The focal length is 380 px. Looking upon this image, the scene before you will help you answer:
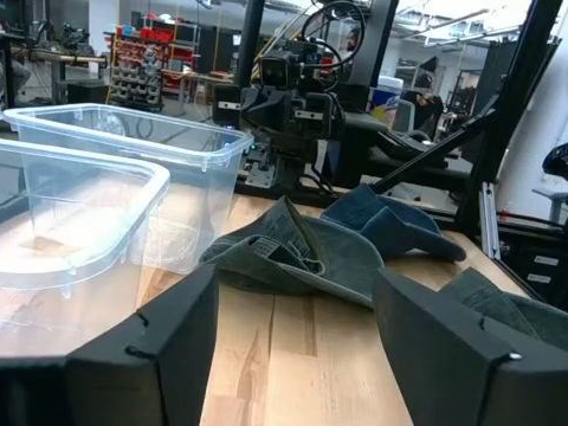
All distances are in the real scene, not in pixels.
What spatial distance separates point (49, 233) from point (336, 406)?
12.74 inches

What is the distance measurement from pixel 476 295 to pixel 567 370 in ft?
1.23

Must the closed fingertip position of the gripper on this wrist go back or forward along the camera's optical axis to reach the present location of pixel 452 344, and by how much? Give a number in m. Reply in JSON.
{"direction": "back", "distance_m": 0.039}

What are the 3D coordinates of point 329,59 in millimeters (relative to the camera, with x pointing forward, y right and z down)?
(556, 65, -221)

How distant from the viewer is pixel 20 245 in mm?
360

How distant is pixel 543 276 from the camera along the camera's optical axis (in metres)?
0.74

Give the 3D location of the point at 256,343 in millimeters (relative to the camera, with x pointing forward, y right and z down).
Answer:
(309, -23, 106)

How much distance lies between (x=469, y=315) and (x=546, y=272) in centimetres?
81.5

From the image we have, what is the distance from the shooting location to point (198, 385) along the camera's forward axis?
84mm

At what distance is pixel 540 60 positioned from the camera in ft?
2.05

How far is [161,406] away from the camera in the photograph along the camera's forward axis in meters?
0.06

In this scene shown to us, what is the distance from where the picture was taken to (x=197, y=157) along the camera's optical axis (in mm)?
370

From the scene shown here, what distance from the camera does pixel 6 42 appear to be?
327.8cm

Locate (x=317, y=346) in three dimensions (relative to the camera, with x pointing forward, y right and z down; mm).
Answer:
(320, 28, 111)

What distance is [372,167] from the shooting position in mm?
886

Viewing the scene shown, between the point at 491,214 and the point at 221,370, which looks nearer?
the point at 221,370

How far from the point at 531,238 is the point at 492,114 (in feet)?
0.79

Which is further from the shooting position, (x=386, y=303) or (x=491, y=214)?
(x=491, y=214)

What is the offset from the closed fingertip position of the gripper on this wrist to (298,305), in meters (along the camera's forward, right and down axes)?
(0.253, 0.009, 0.068)

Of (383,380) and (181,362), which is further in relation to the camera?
(383,380)

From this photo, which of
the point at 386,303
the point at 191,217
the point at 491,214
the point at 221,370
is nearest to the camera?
the point at 386,303

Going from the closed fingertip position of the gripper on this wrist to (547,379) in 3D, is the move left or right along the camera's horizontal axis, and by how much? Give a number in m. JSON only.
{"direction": "right", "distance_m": 0.030}

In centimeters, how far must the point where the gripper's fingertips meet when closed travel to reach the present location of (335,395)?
20.7

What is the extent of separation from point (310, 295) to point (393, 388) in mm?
116

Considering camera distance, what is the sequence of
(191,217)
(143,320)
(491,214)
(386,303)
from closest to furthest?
(143,320) → (386,303) → (191,217) → (491,214)

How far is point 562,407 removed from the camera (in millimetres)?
49

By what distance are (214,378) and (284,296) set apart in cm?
11.8
